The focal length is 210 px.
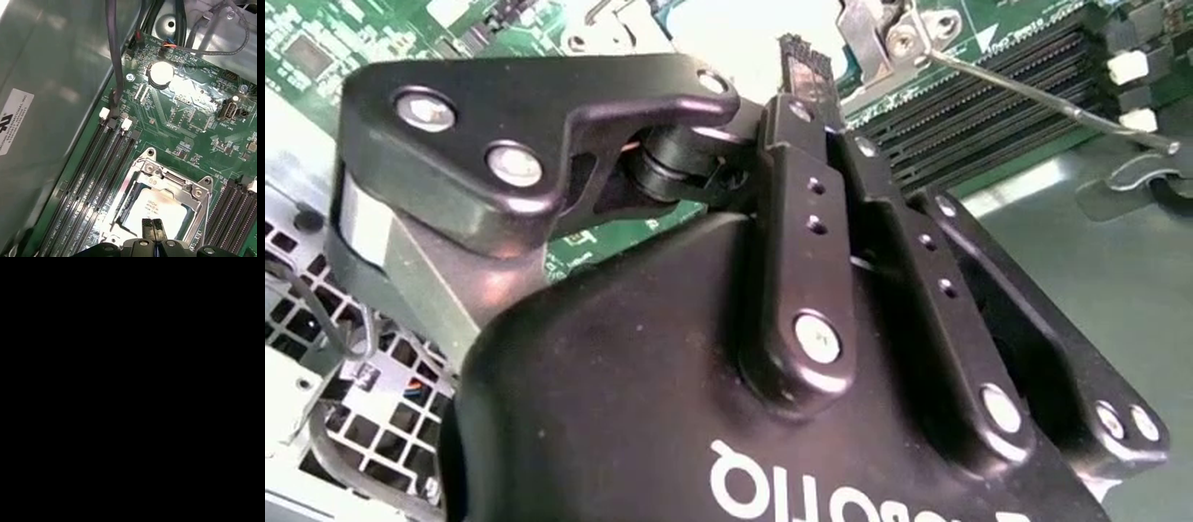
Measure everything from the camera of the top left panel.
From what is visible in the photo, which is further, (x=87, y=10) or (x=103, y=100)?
(x=103, y=100)

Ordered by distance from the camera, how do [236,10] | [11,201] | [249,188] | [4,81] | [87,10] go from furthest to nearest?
[236,10] → [249,188] → [11,201] → [87,10] → [4,81]

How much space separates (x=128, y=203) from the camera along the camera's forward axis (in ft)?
0.606

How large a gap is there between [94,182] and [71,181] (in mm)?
20

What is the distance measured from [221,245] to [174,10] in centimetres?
22.2

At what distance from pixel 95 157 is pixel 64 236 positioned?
76mm

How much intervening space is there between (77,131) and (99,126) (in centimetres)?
2.0

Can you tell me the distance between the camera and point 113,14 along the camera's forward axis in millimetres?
102

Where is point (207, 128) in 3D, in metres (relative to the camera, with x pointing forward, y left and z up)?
(0.189, -0.070, 0.000)

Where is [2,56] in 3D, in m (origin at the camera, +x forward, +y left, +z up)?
(0.065, 0.039, 0.022)

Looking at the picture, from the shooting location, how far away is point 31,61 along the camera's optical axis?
3.16 inches

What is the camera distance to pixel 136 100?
19.2 centimetres

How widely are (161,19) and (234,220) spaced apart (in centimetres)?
19.8

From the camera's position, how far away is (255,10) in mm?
194

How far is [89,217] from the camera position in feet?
0.611

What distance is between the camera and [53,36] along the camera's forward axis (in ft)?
0.283

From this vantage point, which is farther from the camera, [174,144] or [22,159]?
[174,144]

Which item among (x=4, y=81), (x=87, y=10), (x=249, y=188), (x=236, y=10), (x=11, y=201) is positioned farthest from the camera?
(x=236, y=10)

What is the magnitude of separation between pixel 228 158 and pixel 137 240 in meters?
0.115

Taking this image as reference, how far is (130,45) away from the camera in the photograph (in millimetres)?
188

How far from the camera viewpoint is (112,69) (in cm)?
19.6

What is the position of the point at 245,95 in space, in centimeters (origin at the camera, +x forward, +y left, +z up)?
(18.9, -10.3, 3.0)

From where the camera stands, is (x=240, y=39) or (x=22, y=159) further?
(x=240, y=39)
